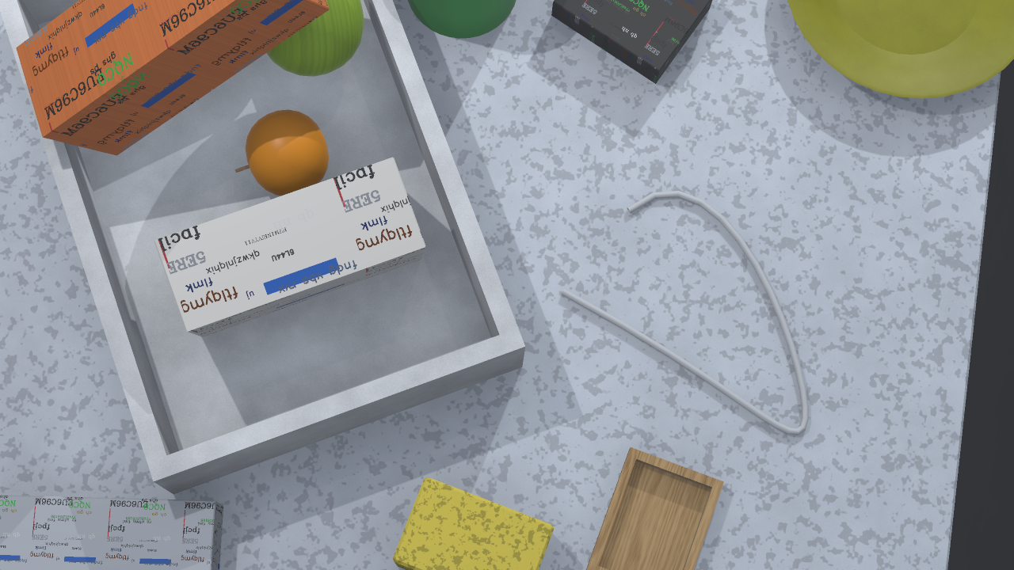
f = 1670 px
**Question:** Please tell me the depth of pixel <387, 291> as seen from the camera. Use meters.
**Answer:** 1.198

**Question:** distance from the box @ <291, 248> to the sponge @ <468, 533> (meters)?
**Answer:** 0.225

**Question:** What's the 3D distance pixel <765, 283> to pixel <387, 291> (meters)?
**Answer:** 0.272

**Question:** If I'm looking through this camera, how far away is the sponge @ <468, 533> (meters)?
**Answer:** 1.121

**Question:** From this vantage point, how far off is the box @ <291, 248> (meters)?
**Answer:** 1.098

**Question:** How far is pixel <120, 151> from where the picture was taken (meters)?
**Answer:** 1.163

